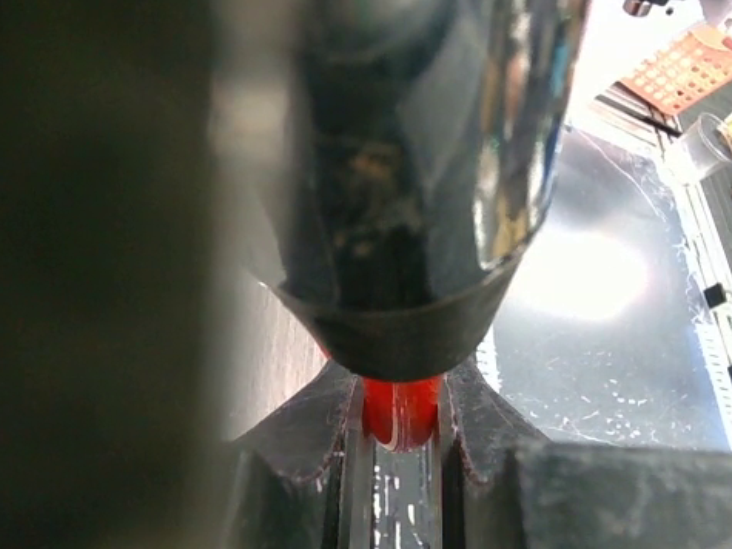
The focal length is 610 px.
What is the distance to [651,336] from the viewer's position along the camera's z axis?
70.6 centimetres

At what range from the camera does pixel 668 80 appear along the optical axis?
3.128 ft

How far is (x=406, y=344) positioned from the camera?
0.07 meters

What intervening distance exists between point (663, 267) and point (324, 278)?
827 millimetres

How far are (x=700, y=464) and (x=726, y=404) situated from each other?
811mm

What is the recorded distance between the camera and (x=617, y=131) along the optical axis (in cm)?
90.1

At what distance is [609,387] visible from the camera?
2.068ft

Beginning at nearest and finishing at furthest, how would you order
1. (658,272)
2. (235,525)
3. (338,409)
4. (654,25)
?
(235,525) → (338,409) → (654,25) → (658,272)

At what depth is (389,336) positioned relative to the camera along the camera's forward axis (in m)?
0.07

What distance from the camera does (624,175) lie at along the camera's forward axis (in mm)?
855

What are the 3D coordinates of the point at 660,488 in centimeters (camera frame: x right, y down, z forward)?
(1.7, 1.2, 3.3)

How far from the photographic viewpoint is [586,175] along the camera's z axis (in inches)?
31.68

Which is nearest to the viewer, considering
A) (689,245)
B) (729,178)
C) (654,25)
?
(654,25)

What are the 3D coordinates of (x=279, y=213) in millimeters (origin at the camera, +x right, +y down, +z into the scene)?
(-9, -6, 64)

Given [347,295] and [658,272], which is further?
[658,272]

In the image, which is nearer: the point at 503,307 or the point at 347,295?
the point at 347,295

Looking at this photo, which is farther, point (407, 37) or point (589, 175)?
point (589, 175)

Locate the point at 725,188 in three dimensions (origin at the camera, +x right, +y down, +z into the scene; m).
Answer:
(1.753, -0.418, 2.819)

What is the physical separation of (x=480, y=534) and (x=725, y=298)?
87.2cm

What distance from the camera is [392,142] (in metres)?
0.06

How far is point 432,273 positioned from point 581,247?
2.322ft
